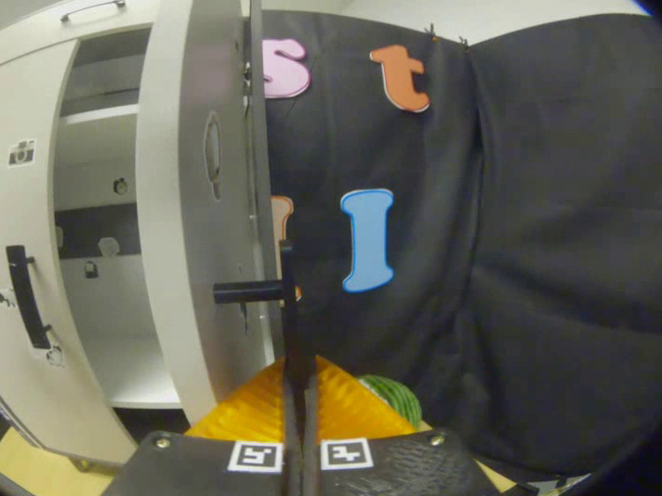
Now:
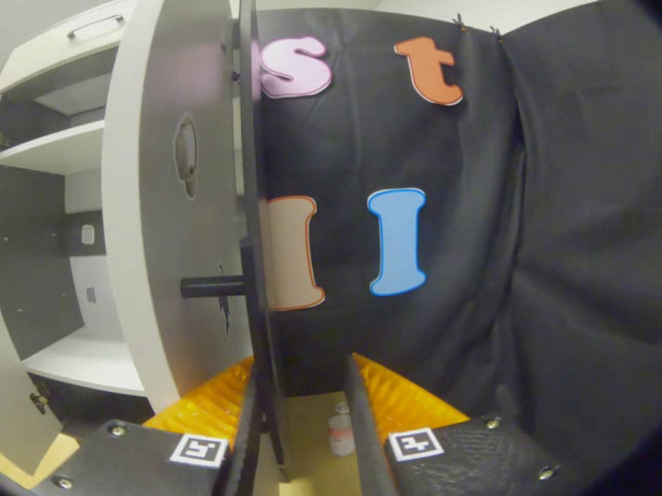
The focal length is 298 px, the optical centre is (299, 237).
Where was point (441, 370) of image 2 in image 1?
[411, 360]
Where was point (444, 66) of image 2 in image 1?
[415, 74]
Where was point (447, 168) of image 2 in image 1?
[413, 171]
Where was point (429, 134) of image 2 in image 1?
[397, 138]
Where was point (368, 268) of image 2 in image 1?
[341, 266]
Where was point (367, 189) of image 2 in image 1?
[341, 189]
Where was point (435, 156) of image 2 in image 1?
[402, 159]
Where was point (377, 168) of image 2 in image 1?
[349, 170]
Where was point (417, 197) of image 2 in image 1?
[386, 198]
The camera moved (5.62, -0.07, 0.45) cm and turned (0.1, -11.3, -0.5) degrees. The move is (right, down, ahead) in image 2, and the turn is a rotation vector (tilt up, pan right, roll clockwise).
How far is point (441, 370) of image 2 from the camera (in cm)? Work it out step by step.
In image 1: (411, 360)
Lens distortion: too large to triangulate
Depth ≈ 51.4 cm
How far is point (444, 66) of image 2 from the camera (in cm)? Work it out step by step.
In image 1: (415, 74)
Lens distortion: too large to triangulate
Depth ≈ 46.2 cm
